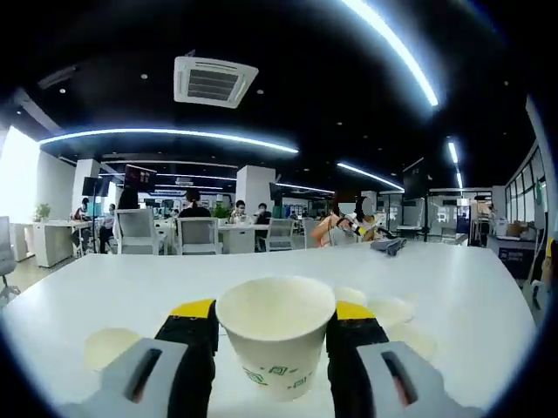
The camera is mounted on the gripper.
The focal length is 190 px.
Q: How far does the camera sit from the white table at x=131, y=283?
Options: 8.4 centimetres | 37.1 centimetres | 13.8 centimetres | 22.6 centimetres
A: 37.1 centimetres
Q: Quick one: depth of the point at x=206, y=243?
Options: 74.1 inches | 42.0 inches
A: 74.1 inches
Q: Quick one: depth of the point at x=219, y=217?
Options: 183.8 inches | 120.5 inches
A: 120.5 inches
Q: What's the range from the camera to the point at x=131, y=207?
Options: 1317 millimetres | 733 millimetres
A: 1317 millimetres
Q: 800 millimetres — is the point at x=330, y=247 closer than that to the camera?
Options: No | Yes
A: No
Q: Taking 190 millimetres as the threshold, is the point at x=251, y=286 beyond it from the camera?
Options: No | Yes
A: No
